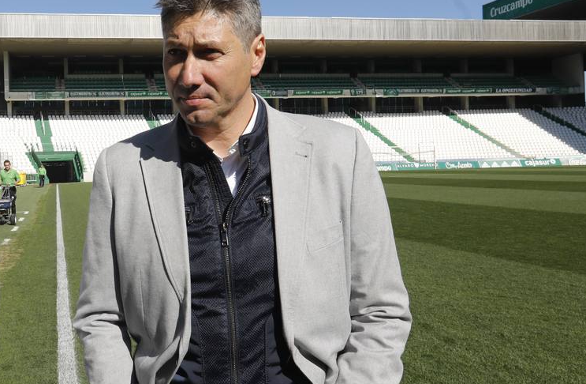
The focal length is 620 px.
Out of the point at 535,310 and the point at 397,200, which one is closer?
the point at 535,310

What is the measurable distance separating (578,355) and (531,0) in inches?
2183

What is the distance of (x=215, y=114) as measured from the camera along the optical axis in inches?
57.3

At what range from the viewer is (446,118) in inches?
2004

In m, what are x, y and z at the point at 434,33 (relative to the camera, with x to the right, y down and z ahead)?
(10.36, -11.74, 49.17)

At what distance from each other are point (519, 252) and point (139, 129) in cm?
3541

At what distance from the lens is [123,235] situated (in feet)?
4.85

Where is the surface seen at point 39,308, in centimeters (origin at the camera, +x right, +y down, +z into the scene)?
(-284, 130, 662)

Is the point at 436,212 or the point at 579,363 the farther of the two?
the point at 436,212

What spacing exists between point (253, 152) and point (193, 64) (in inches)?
9.9

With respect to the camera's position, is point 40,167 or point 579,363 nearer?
point 579,363

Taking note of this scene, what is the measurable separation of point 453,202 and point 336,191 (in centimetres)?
1594

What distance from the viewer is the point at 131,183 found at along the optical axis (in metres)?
1.49

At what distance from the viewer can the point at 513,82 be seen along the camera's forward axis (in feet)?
181

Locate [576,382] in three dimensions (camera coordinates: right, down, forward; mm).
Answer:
(1891, 1292, 4356)

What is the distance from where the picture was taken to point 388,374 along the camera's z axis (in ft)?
4.80

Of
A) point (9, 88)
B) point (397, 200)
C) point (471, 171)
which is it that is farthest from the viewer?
point (9, 88)

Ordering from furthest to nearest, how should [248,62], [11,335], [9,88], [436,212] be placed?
[9,88]
[436,212]
[11,335]
[248,62]

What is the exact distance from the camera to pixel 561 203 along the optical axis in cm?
1580

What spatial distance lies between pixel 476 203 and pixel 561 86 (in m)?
43.8

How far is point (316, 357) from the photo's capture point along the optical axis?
144 cm

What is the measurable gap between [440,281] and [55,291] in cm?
473

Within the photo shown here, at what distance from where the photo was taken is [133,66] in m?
49.0
